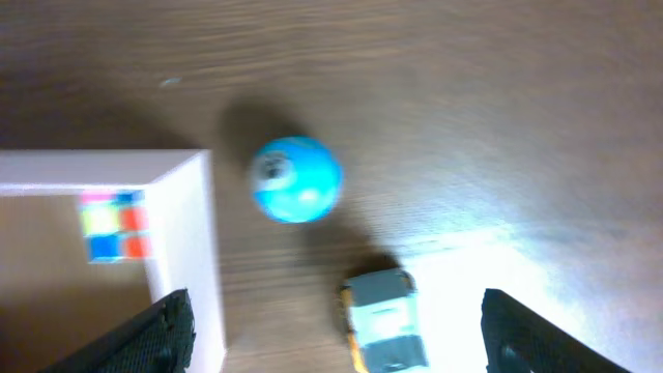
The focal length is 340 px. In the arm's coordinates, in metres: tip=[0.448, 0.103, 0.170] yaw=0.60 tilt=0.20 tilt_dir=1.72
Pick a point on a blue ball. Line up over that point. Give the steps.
Blue ball: at (295, 167)
Where the gripper would land: (312, 194)
Offset right in the image ≈ -0.010 m
Offset up in the image ≈ 0.018 m
Image right, in the arm's axes = (cos(yaw), sin(yaw)) = (cos(0.60), sin(0.60)) = (0.825, 0.565)
Image up, in the arm's axes = (-sin(yaw), cos(yaw)) = (-0.565, 0.825)
Move = offset right × image right + offset up × image up = -0.010 × (0.825, 0.565) + 0.018 × (-0.565, 0.825) = (-0.018, 0.009) m
New position = tip + move = (0.448, 0.103) + (-0.018, 0.009) = (0.430, 0.112) m
Length of the move = √((-0.018)² + 0.009²) = 0.02012 m
Lined up already (within 0.02 m)? 0.02012 ≥ 0.02, so no
